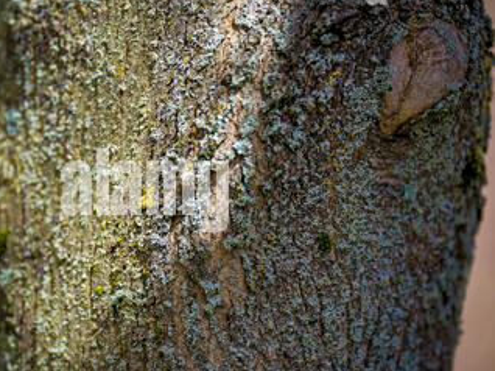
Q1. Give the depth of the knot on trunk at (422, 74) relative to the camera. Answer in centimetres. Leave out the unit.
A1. 34.3

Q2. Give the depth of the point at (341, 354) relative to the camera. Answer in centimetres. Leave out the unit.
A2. 35.4

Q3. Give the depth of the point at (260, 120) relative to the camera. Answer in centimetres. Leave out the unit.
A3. 33.8

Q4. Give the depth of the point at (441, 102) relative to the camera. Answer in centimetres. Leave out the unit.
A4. 34.7

